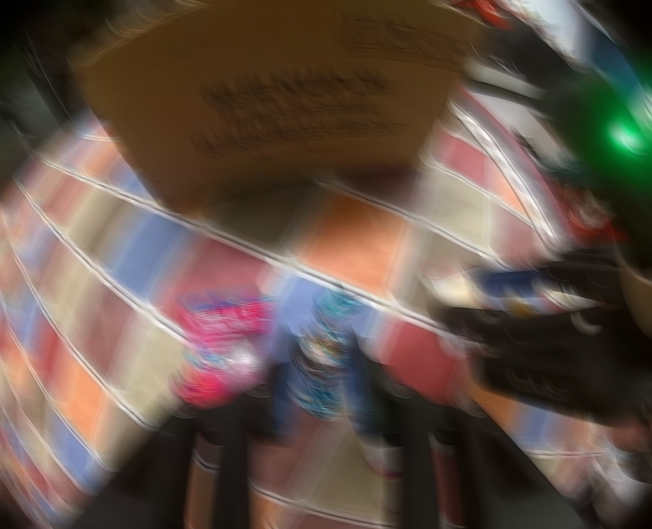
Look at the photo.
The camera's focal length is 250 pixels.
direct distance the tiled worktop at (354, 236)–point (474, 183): 14.8 centimetres.
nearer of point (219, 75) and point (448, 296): Point (219, 75).
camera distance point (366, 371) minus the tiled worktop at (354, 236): -8.7 centimetres.
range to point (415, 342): 15.4 centimetres.
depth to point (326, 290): 16.3 centimetres.
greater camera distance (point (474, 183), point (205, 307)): Point (474, 183).
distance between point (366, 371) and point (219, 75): 15.2 centimetres.
